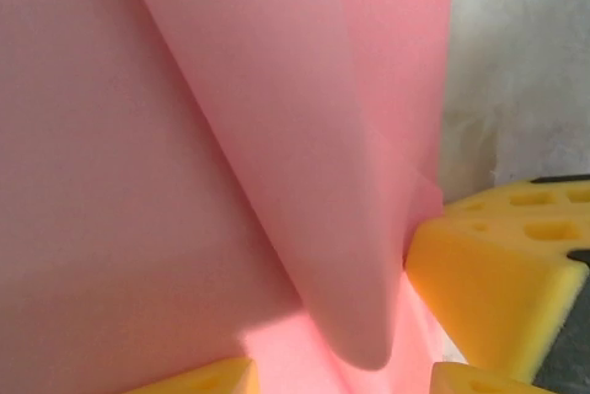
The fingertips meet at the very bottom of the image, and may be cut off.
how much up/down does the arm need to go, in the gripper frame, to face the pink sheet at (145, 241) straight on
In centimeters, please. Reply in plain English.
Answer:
Should be 3.5cm up.
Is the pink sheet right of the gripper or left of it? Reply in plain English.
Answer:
Going by the photo, left.
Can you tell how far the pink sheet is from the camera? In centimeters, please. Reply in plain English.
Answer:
7.3cm, roughly.
